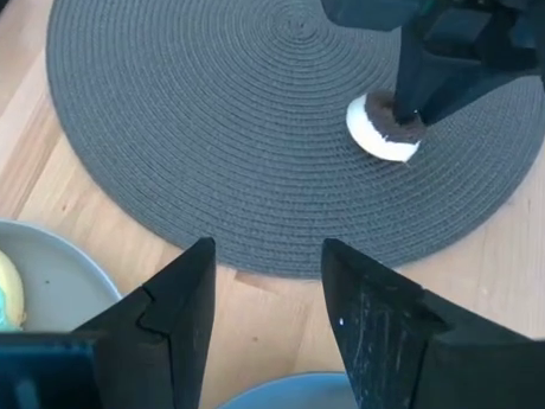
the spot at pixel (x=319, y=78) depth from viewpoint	27.8 cm
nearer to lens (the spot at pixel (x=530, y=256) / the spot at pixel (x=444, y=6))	the spot at pixel (x=444, y=6)
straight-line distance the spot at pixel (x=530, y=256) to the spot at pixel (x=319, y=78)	17.5 cm
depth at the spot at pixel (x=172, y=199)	23.6 cm
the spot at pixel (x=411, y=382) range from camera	6.5 cm
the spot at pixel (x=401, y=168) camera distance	26.1 cm
